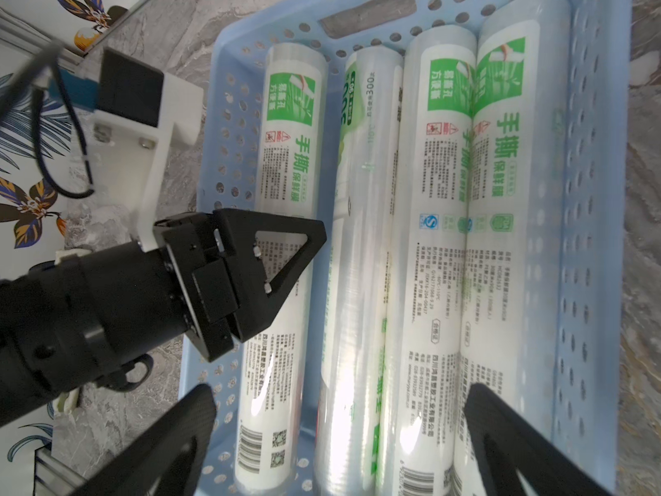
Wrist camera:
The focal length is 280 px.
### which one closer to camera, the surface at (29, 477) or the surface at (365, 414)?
Looks like the surface at (365, 414).

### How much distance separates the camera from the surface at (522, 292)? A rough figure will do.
Roughly 6 in.

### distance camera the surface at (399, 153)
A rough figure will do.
Close to 8 in.

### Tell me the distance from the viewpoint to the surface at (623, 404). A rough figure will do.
Somewhere near 6 in.

